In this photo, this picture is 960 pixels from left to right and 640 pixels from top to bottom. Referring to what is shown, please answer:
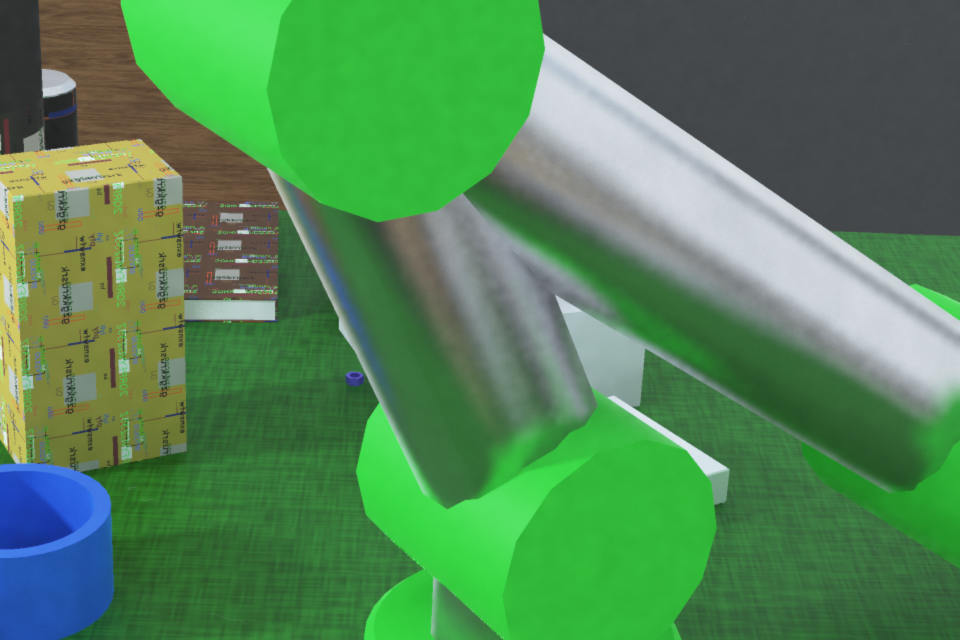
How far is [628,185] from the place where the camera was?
28.59 inches

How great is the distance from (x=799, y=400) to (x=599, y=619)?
12.4 cm

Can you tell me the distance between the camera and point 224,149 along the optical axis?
249.4cm

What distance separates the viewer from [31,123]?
114.2cm

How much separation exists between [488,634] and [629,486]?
96 millimetres

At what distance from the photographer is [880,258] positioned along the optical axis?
1.401 m

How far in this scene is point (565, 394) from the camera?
2.542ft

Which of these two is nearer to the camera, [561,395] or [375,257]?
[375,257]

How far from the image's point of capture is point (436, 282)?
0.717m

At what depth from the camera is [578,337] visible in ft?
3.688

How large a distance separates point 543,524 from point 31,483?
0.312 meters

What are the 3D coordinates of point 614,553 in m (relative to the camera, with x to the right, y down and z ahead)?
(0.055, 0.096, 0.793)

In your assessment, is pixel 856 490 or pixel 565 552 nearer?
pixel 565 552

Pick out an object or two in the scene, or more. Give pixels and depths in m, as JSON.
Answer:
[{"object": "box", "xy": [91, 306], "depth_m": 1.017}]

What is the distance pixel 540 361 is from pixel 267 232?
61.7cm

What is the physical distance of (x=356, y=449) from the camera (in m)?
1.092

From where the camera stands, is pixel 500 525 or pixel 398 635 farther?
pixel 398 635

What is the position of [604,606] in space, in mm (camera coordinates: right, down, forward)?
(52, 119, 802)
